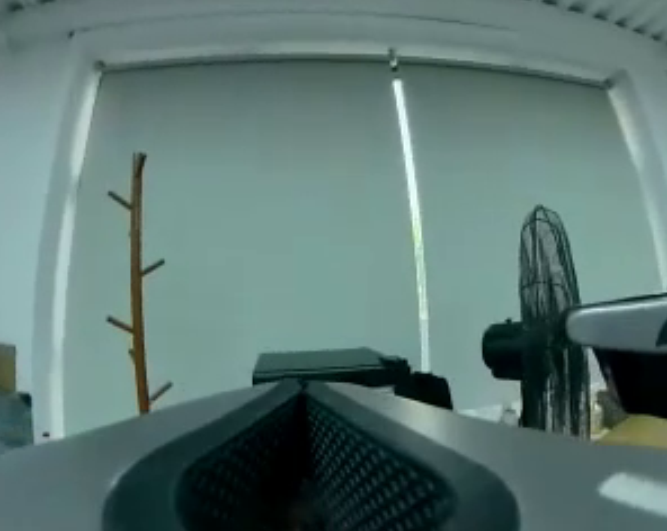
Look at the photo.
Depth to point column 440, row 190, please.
1.71 m
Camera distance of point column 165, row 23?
1.39 m
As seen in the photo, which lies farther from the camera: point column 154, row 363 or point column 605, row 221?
point column 605, row 221
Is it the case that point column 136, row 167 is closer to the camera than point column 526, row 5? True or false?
true
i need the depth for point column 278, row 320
1.49 m
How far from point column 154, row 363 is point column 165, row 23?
1.73 m
